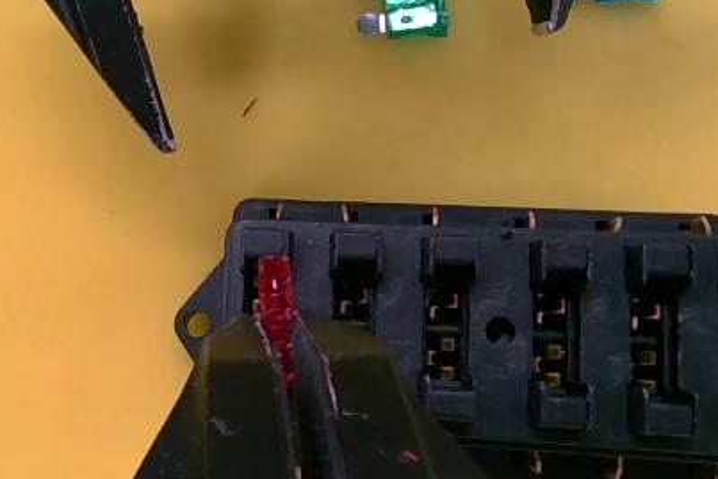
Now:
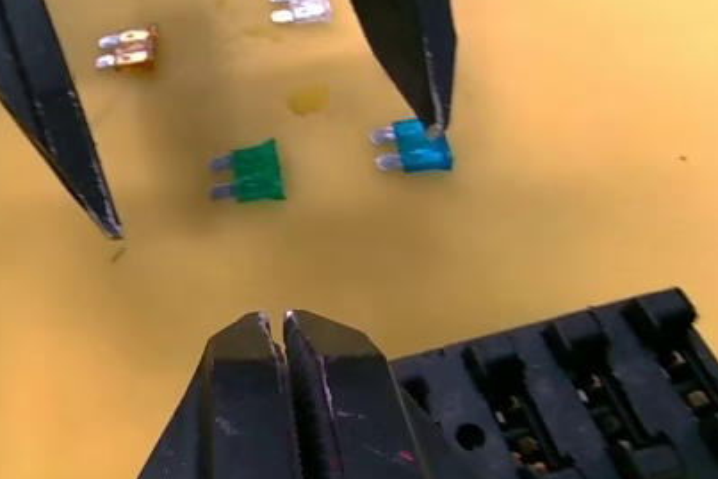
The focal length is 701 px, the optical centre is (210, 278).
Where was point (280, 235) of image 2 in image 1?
[439, 86]
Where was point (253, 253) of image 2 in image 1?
[407, 110]
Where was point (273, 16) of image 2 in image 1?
out of view
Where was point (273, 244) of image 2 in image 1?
[430, 98]
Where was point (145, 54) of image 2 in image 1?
out of view
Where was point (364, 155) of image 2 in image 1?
out of view
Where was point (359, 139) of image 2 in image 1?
out of view
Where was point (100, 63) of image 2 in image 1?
out of view
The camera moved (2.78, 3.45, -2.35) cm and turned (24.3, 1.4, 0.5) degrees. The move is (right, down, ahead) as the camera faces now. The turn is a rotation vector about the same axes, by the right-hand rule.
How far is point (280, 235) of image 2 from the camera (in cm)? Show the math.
In image 1: (439, 86)
Lens distortion: small
Corrected for the turn = (439, 86) rotated by (-24.3, -1.4, -0.5) degrees = (414, 387)
Parallax in y = 387 − 235 = 152 px
Pixels from centre = 387 − 278 = 109 px
Depth = (focal length × move down − pixels from centre × move ahead) / parallax = (701 × 3.45 − 109 × (-2.35)) / 152 = (2418.45 − (-256.15)) / 152 = 2674.6 / 152 = 17.6 cm
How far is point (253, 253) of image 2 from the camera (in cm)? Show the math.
In image 1: (407, 110)
Lens distortion: small
Corrected for the turn = (407, 110) rotated by (-24.3, -1.4, -0.5) degrees = (386, 411)
Parallax in y = 411 − 253 = 158 px
Pixels from centre = 411 − 278 = 133 px
Depth = (focal length × move down − pixels from centre × move ahead) / parallax = (701 × 3.45 − 133 × (-2.35)) / 158 = (2418.45 − (-312.55)) / 158 = 2731 / 158 = 17.3 cm
